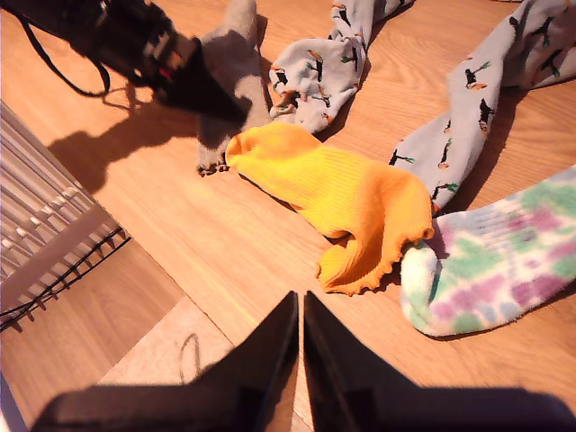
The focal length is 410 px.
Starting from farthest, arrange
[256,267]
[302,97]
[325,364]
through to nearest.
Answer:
[302,97]
[256,267]
[325,364]

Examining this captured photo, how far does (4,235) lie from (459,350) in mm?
1218

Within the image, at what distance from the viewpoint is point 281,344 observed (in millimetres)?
95

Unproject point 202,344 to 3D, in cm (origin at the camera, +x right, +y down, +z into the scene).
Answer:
(-24.0, 33.3, 107.8)

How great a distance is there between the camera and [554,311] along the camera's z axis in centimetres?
24.5

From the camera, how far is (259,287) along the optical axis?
0.977ft

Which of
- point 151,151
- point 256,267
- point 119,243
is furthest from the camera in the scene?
point 119,243

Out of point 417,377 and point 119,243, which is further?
point 119,243

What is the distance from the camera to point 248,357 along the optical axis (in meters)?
0.088

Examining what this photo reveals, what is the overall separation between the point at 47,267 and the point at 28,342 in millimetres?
226

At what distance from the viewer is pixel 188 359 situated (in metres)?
1.065

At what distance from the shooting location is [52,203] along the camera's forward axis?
3.743ft

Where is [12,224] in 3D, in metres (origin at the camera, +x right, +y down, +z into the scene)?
(-0.754, 0.017, 1.094)

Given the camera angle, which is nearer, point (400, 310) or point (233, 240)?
point (400, 310)

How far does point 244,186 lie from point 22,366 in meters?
1.206

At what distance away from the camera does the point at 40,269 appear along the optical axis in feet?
4.101

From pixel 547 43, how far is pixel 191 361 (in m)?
1.013

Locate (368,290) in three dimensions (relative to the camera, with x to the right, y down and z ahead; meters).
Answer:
(0.051, 0.049, 0.278)

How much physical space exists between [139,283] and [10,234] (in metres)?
0.363

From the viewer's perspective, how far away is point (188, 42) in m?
0.324

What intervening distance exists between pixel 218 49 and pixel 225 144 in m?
0.125

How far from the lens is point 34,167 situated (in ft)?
3.520

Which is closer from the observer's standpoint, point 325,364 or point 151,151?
point 325,364
